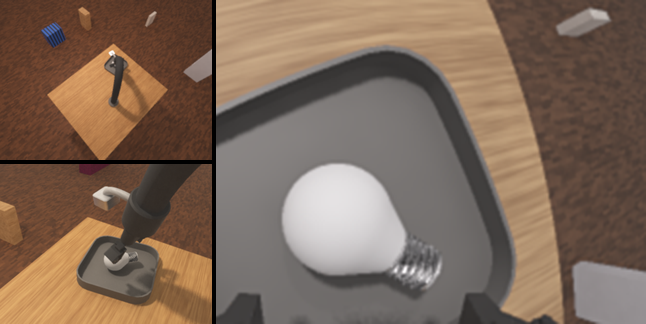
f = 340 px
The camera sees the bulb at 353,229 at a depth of 13.6 centimetres.
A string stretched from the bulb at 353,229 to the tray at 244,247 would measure 7.6 centimetres.
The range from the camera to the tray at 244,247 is 16.0 centimetres.
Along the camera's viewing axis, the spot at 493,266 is 23.3 centimetres out.
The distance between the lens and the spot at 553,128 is 146.6 centimetres.
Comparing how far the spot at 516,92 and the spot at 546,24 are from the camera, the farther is the spot at 546,24.
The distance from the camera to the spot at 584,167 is 154.9 centimetres.
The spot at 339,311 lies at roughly 18.0 centimetres from the camera.
